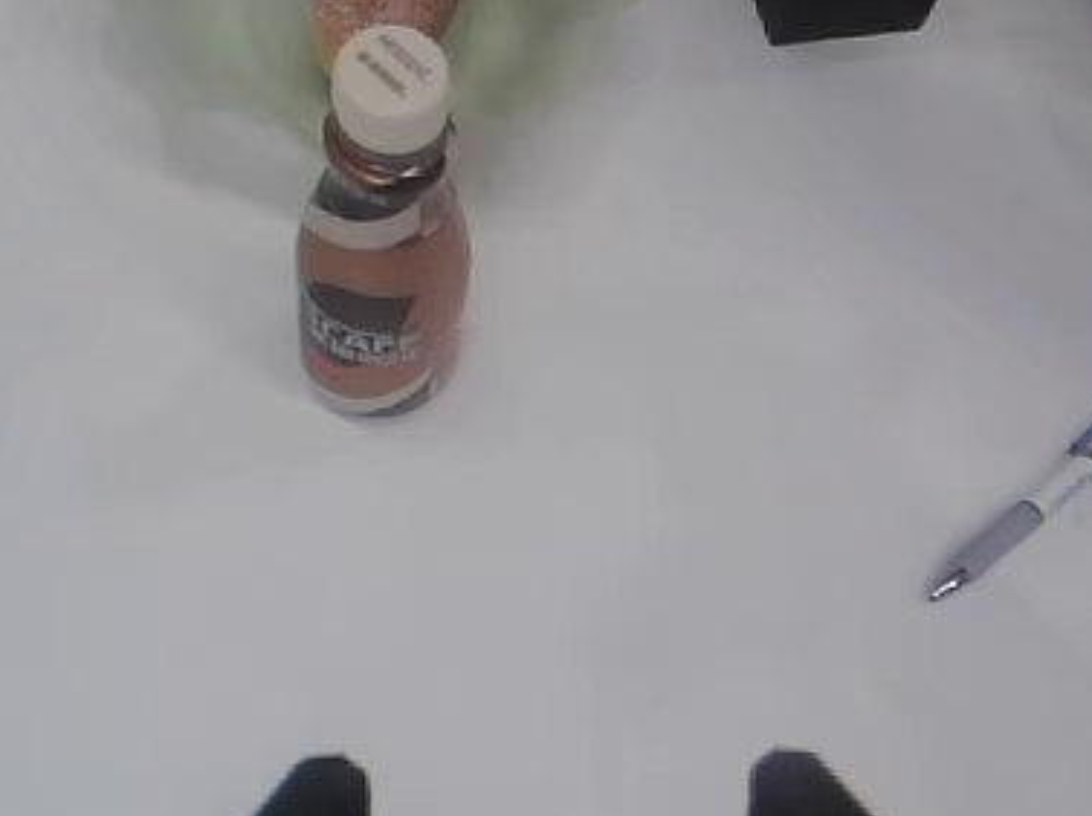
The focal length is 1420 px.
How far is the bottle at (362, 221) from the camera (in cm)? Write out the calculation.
True size ~ 4.8 cm
Edges: (305, 221), (462, 221)
Apparent size = 462 - 305 = 157 px
Depth = focal length * true size / apparent size = 1420 * 4.8 / 157 = 43.4 cm
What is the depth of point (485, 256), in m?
0.556
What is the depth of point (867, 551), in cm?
52.7
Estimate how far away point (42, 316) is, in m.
0.522
